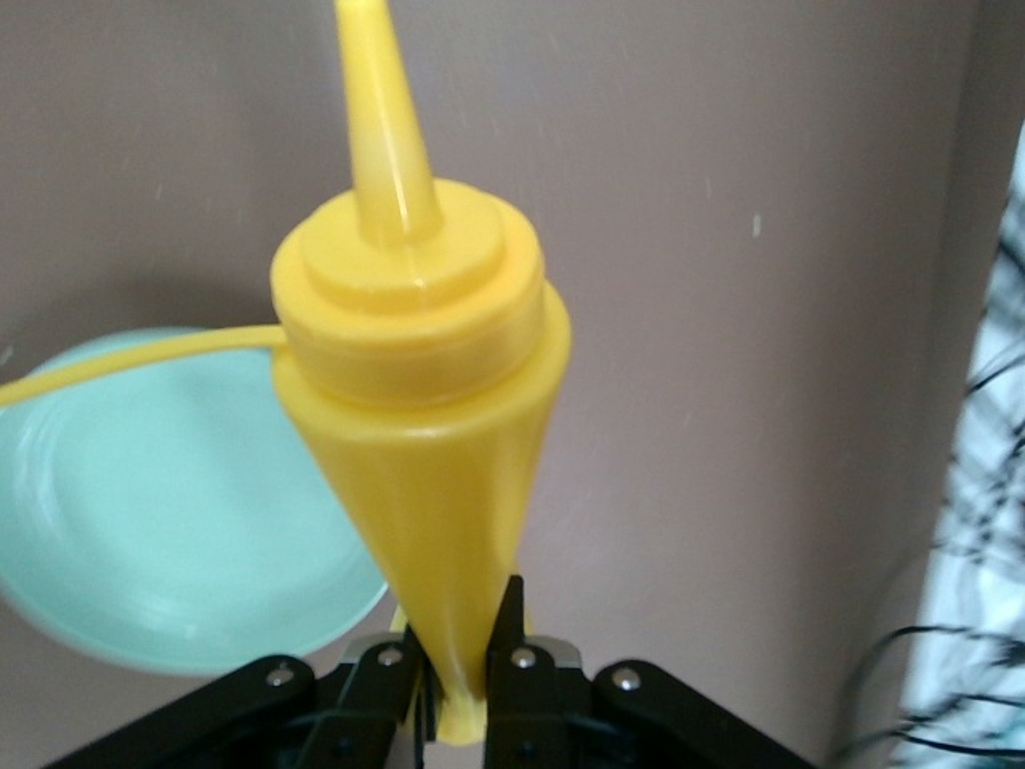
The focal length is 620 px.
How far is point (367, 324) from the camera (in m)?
0.075
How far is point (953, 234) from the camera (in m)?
0.351
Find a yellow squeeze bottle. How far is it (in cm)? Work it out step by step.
Pixel: (422, 361)
Edges: (288, 341), (552, 402)
Apparent size = √((552 - 288)² + (402 - 341)²) = 271 px
Actual size ≈ 3.7 cm
Depth = focal length × actual size / apparent size = 620 × 3.7 / 271 = 8.5 cm
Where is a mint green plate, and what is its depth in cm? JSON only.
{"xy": [180, 540], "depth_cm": 33.0}
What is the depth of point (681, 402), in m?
0.361
